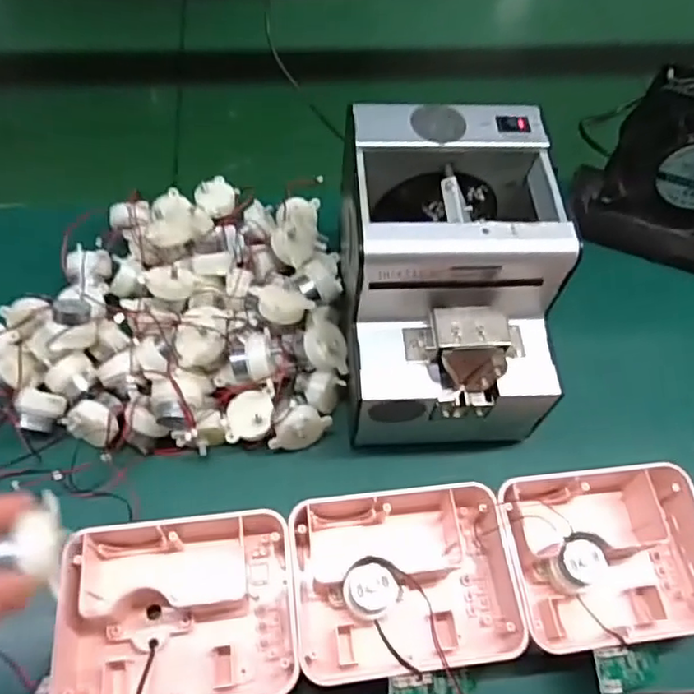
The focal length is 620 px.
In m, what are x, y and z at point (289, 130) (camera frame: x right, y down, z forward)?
(-0.057, -0.215, 0.610)

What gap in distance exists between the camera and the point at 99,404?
0.403 meters

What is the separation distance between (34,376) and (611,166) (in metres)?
0.480

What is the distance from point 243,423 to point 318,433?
50mm

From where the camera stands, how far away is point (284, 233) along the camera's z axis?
0.452m

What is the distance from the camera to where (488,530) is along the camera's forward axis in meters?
0.391

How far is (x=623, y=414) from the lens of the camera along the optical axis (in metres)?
0.464

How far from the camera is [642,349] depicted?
510 millimetres

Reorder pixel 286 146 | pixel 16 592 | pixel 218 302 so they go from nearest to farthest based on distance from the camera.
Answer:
pixel 16 592, pixel 218 302, pixel 286 146

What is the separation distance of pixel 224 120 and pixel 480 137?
0.322 m

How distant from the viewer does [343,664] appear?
1.180 ft

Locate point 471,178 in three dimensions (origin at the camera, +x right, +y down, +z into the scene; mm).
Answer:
(83, -112, 410)

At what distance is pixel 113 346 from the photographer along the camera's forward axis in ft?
1.404

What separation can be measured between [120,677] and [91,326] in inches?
8.61

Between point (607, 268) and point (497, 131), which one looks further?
point (607, 268)

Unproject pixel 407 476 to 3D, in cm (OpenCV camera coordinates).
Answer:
(4.3, 9.1, 43.3)

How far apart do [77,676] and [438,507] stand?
232 mm

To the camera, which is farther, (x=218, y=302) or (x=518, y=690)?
(x=218, y=302)

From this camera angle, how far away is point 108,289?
1.509ft

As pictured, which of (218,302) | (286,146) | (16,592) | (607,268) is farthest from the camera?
(286,146)

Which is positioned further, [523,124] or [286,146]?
[286,146]

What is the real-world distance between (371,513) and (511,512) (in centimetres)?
8.6

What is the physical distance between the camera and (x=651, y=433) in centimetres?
45.1
